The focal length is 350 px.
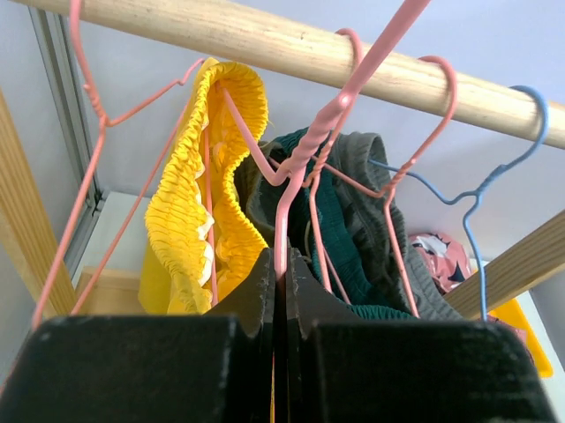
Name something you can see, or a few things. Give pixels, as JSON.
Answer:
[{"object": "blue hanger", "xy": [543, 117]}, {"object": "pink hanger", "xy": [305, 150]}]

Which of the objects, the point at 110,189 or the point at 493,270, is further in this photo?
the point at 110,189

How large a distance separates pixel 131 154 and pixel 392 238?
0.527 m

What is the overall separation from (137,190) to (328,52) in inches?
25.79

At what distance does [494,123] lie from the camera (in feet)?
0.724

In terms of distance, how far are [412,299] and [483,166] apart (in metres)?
0.470

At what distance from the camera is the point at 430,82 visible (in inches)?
7.85

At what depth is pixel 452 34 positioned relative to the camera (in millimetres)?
461

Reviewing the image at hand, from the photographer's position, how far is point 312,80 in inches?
7.74

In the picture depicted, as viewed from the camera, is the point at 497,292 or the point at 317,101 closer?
the point at 497,292

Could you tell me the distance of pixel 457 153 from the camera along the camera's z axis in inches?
25.10

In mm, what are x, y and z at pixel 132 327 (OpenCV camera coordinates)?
(-14, 11, 32)

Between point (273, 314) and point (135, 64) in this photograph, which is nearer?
point (273, 314)

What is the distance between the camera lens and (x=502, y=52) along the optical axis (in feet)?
1.569

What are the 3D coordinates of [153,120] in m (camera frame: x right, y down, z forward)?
(-0.231, -0.162, 0.590)

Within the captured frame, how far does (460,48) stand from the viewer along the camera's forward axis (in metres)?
0.475

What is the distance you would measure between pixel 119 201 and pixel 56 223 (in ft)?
0.450

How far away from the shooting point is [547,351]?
2.689 ft
